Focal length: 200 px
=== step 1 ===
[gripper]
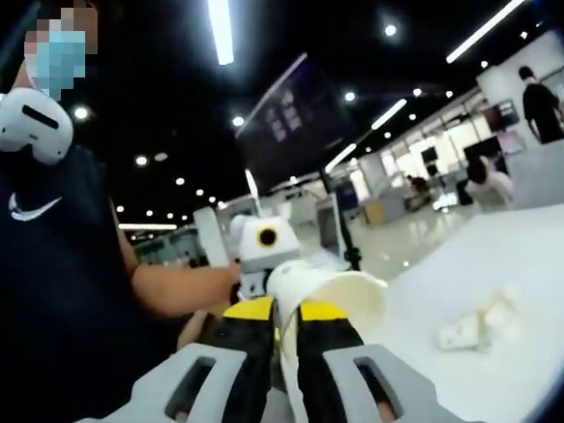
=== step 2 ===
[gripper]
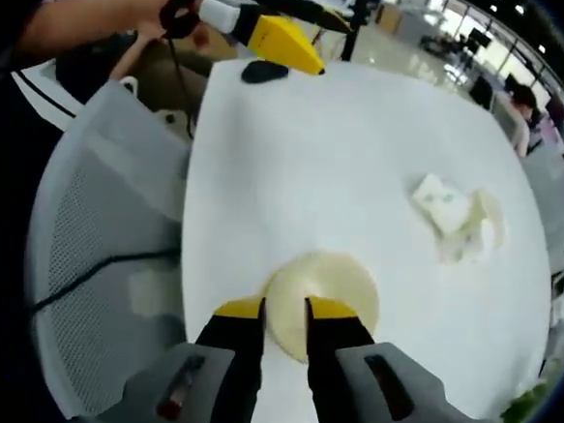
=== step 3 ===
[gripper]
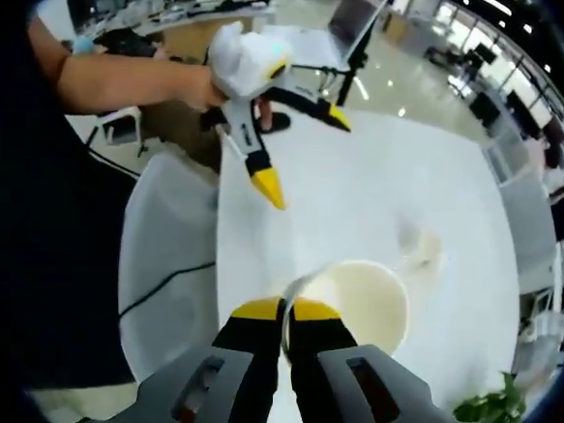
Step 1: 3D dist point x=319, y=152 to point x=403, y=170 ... 5.40 metres
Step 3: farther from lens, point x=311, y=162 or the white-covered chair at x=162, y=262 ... Point x=311, y=162
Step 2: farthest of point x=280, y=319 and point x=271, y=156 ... Point x=271, y=156
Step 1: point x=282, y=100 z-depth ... 0.67 metres
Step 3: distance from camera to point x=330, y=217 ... 0.43 metres
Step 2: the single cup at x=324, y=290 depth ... 0.21 metres
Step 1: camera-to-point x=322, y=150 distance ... 0.63 metres
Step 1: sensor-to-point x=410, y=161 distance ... 4.68 metres
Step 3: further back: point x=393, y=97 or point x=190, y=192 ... Point x=393, y=97
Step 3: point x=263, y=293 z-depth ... 0.36 metres
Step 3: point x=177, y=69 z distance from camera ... 0.19 metres
